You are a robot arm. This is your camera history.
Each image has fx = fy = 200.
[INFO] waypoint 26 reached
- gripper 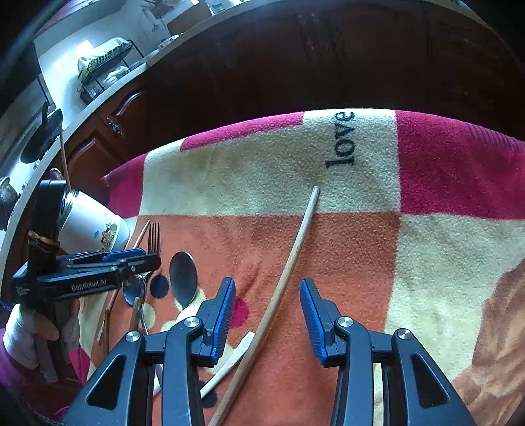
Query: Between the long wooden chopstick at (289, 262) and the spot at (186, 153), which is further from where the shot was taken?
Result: The spot at (186, 153) is deeper.
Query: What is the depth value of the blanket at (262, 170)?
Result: Its depth is about 18.4 centimeters.
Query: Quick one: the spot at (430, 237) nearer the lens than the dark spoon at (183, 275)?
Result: yep
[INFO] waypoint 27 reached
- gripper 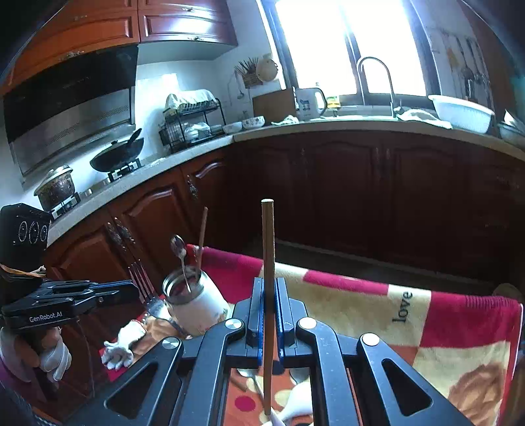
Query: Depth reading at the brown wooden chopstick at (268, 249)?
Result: That's 9.9 centimeters.
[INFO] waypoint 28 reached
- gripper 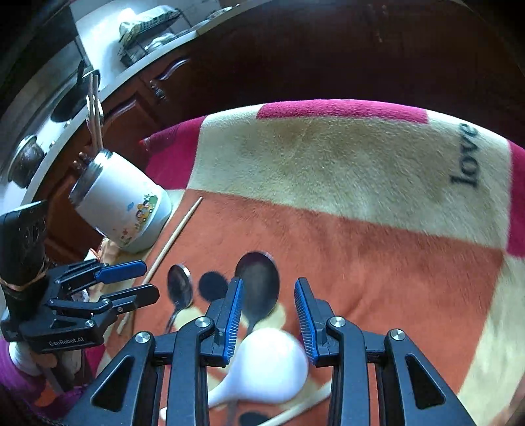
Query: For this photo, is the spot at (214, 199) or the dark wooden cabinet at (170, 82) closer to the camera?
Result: It looks like the spot at (214, 199) is nearer.
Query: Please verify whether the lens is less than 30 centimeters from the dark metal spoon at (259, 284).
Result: yep
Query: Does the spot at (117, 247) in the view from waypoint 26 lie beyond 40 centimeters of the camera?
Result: nope
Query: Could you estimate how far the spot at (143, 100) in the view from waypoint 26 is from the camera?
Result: The camera is 72.4 centimeters from the spot at (143, 100) in the view from waypoint 26.
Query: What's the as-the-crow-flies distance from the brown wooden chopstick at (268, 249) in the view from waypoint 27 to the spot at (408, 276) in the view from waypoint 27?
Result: approx 111.6 centimeters
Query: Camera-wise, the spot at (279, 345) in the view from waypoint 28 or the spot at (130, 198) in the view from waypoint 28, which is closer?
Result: The spot at (279, 345) in the view from waypoint 28 is closest.
